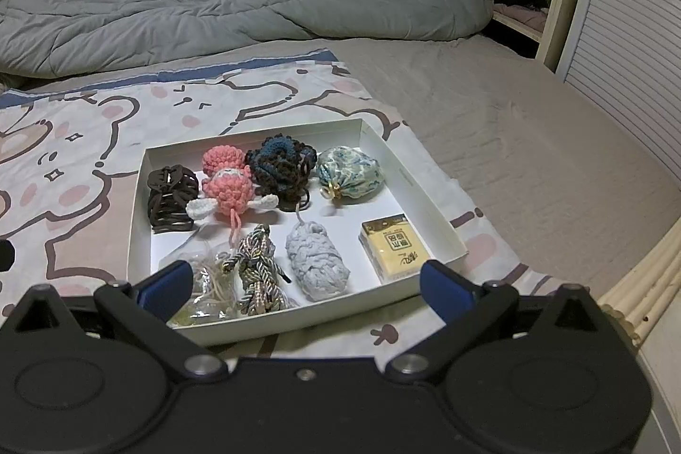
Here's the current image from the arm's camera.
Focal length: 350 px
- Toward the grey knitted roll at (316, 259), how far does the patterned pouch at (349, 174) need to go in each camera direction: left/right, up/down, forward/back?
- left by 1.6 inches, down by 3.1 inches, back by 4.0 inches
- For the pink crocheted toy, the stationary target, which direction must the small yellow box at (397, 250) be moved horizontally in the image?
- left
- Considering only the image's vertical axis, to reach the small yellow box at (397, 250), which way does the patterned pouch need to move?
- down
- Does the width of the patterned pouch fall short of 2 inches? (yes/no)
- no
